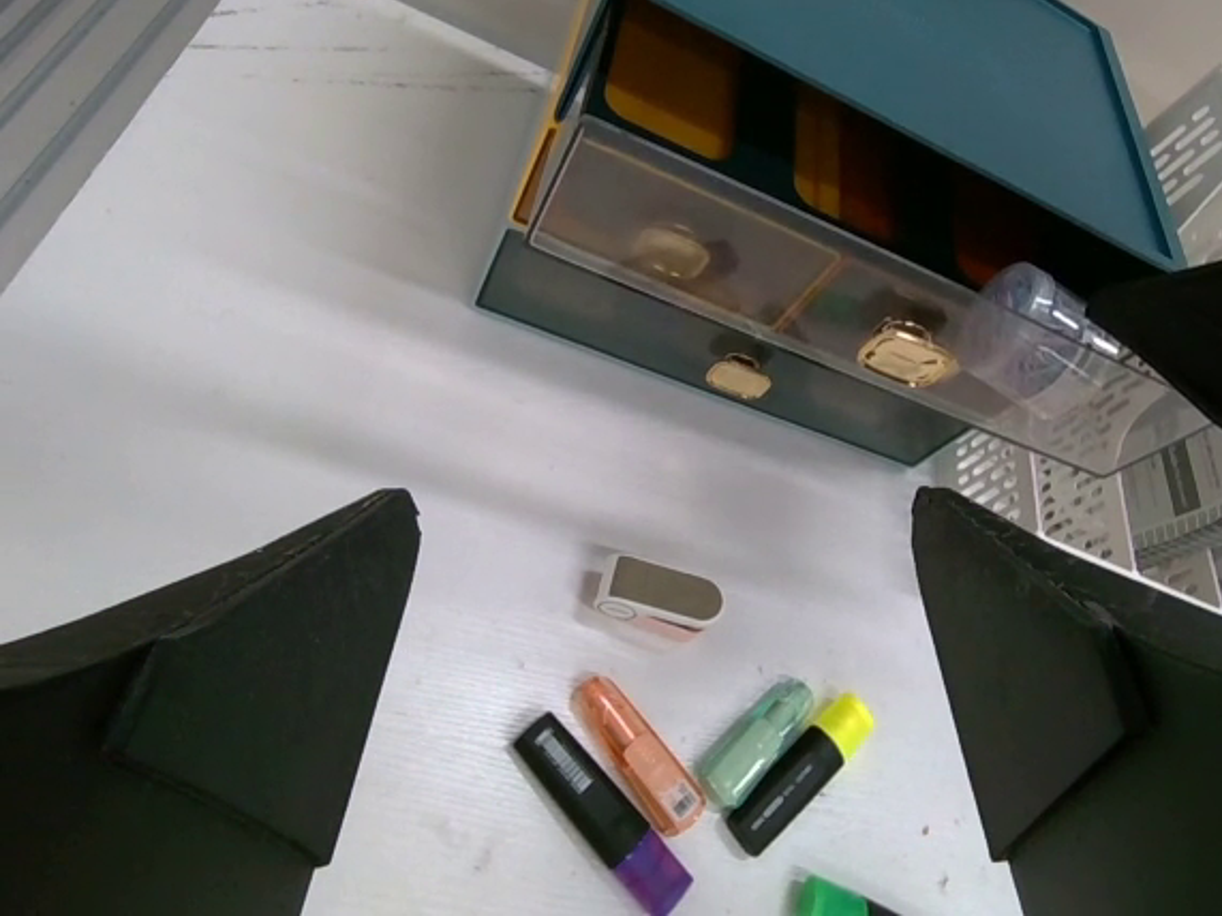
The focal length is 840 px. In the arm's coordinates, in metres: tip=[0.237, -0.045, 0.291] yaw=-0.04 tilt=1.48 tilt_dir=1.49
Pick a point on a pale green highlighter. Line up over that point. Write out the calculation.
Pale green highlighter: at (754, 741)
Spot straight below the gripper: (394, 777)
Error right in the image: about 0.177 m
Error up in the image: about 0.029 m
Image right, in the arm's axes = (cos(yaw), sin(yaw)) = (cos(-0.04), sin(-0.04)) = (0.999, -0.040)
Image up, in the arm's axes = (-sin(yaw), cos(yaw)) = (0.040, 0.999)
Move = error right * image right + error up * image up = 0.177 * (0.999, -0.040) + 0.029 * (0.040, 0.999) = (0.178, 0.022) m
Goal = tip + move = (0.237, -0.045) + (0.178, 0.022) = (0.415, -0.023) m
Distance to move = sqrt(0.178^2 + 0.022^2) = 0.179 m
Lined up before moving (within 0.02 m)? 0.179 >= 0.02, so no
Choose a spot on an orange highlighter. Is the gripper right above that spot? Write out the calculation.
Orange highlighter: at (638, 752)
Spot straight below the gripper: (394, 777)
Error right in the image: about 0.111 m
Error up in the image: about 0.018 m
Image right, in the arm's axes = (cos(yaw), sin(yaw)) = (cos(-0.04), sin(-0.04)) = (0.999, -0.040)
Image up, in the arm's axes = (-sin(yaw), cos(yaw)) = (0.040, 0.999)
Move = error right * image right + error up * image up = 0.111 * (0.999, -0.040) + 0.018 * (0.040, 0.999) = (0.112, 0.014) m
Goal = tip + move = (0.237, -0.045) + (0.112, 0.014) = (0.349, -0.031) m
Distance to move = sqrt(0.112^2 + 0.014^2) = 0.113 m
Lined up (within 0.02 m)? 0.113 >= 0.02, so no
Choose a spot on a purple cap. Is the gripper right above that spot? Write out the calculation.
Purple cap: at (651, 874)
Spot straight below the gripper: (394, 777)
Error right in the image: about 0.120 m
Error up in the image: about -0.035 m
Image right, in the arm's axes = (cos(yaw), sin(yaw)) = (cos(-0.04), sin(-0.04)) = (0.999, -0.040)
Image up, in the arm's axes = (-sin(yaw), cos(yaw)) = (0.040, 0.999)
Move = error right * image right + error up * image up = 0.120 * (0.999, -0.040) + (-0.035) * (0.040, 0.999) = (0.118, -0.040) m
Goal = tip + move = (0.237, -0.045) + (0.118, -0.040) = (0.355, -0.085) m
Distance to move = sqrt(0.118^2 + (-0.040)^2) = 0.125 m
Lined up (within 0.02 m)? 0.125 >= 0.02, so no
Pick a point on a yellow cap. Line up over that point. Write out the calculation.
Yellow cap: at (846, 722)
Spot straight below the gripper: (394, 777)
Error right in the image: about 0.234 m
Error up in the image: about 0.043 m
Image right, in the arm's axes = (cos(yaw), sin(yaw)) = (cos(-0.04), sin(-0.04)) = (0.999, -0.040)
Image up, in the arm's axes = (-sin(yaw), cos(yaw)) = (0.040, 0.999)
Move = error right * image right + error up * image up = 0.234 * (0.999, -0.040) + 0.043 * (0.040, 0.999) = (0.235, 0.034) m
Goal = tip + move = (0.237, -0.045) + (0.235, 0.034) = (0.472, -0.011) m
Distance to move = sqrt(0.235^2 + 0.034^2) = 0.237 m
Lined up before moving (within 0.02 m)? 0.237 >= 0.02, so no
